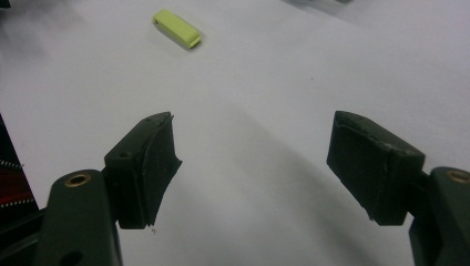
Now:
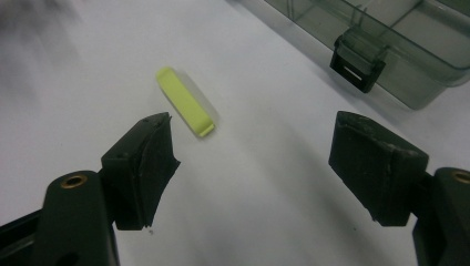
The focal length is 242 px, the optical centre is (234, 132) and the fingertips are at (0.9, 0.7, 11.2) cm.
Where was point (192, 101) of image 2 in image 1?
[182, 23]
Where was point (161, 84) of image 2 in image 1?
[157, 19]
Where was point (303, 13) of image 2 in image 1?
out of view
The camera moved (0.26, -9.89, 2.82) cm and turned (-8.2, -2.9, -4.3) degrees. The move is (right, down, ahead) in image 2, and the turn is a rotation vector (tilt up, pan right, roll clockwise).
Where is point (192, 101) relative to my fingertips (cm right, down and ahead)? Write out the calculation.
In image 1: (182, 23)
Lens distortion: small
Without the rotation = (182, 23) rotated by (8.2, 2.9, 4.3) degrees = (201, -24)
Shift in y = -24 - 101 = -125 px
Pixels from centre = -24 - 132 = -156 px
Depth = (focal length * move down - pixels from centre * move ahead) / shift = (242 * (-9.89) - (-156) * 2.82) / (-125) = (-2393.38 - (-439.92)) / (-125) = -1953.46 / (-125) = 15.6 cm
Right of the camera = (x - centre x) * depth / focal length = (192 - 234) * 15.6 / 242 = -2.7 cm
Down from the camera = (y - centre y) * depth / focal length = (101 - 132) * 15.6 / 242 = -2.0 cm
From the fingertips = (right, down, depth) - fingertips = (-2.7, -2.0, 15.6) - (0.9, 0.7, 11.2) = (-3.6, -2.7, 4.4) cm
Would closing now pinch that exact spot? no
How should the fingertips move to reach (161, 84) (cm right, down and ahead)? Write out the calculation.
In image 1: (157, 19)
Lens distortion: small
Without the rotation = (157, 19) rotated by (8.2, 2.9, 4.3) degrees = (175, -30)
Shift in y = -30 - 84 = -114 px
Pixels from centre = -30 - 132 = -162 px
Depth = (focal length * move down - pixels from centre * move ahead) / shift = (242 * (-9.89) - (-162) * 2.82) / (-114) = (-2393.38 - (-456.84)) / (-114) = -1936.54 / (-114) = 17.0 cm
Right of the camera = (x - centre x) * depth / focal length = (161 - 234) * 17.0 / 242 = -5.1 cm
Down from the camera = (y - centre y) * depth / focal length = (84 - 132) * 17.0 / 242 = -3.4 cm
From the fingertips = (right, down, depth) - fingertips = (-5.1, -3.4, 17.0) - (0.9, 0.7, 11.2) = (-6.0, -4.1, 5.8) cm
Would closing now pinch that exact spot? no
